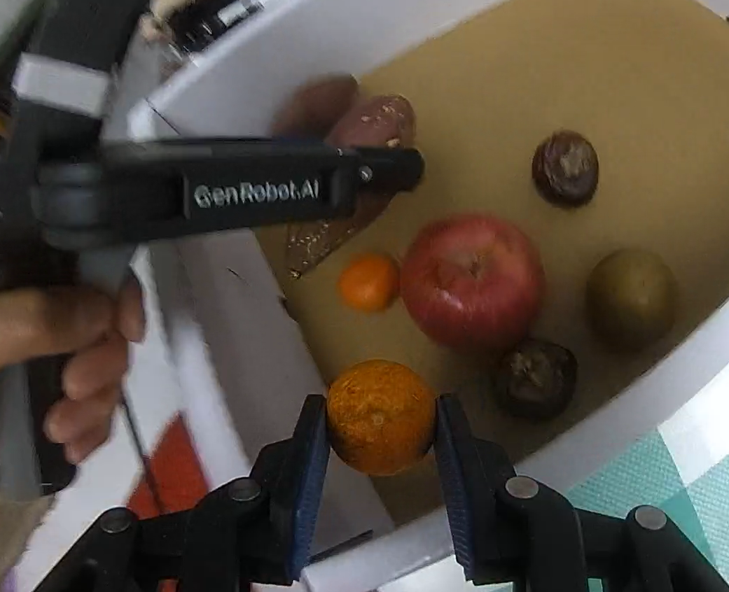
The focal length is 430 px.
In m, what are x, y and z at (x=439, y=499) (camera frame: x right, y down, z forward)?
(0.038, 0.104, 0.200)

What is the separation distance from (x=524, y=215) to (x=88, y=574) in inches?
9.77

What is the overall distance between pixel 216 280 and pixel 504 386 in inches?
5.73

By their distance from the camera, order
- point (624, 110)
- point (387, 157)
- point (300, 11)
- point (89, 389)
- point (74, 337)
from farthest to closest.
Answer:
point (300, 11)
point (624, 110)
point (387, 157)
point (89, 389)
point (74, 337)

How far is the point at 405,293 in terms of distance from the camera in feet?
0.643

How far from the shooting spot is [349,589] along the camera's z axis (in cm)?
11.5

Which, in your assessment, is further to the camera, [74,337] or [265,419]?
[265,419]

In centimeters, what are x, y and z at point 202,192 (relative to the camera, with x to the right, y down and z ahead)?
(-3.6, -2.3, 8.9)

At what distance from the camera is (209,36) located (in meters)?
0.486

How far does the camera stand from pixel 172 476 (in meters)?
0.252

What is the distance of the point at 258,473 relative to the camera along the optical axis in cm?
8.5

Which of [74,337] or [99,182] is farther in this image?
[74,337]

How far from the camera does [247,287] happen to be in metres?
0.233

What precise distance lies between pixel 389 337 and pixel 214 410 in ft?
0.381

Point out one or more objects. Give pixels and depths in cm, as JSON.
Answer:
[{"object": "red apple", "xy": [471, 280], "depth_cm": 17.7}, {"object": "green-brown fruit", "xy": [630, 299], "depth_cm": 16.3}, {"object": "small tangerine", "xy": [368, 282], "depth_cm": 22.4}]

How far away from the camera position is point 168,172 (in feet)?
0.275

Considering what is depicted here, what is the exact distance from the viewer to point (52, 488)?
12.3 cm

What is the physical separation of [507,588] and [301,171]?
8.41 inches
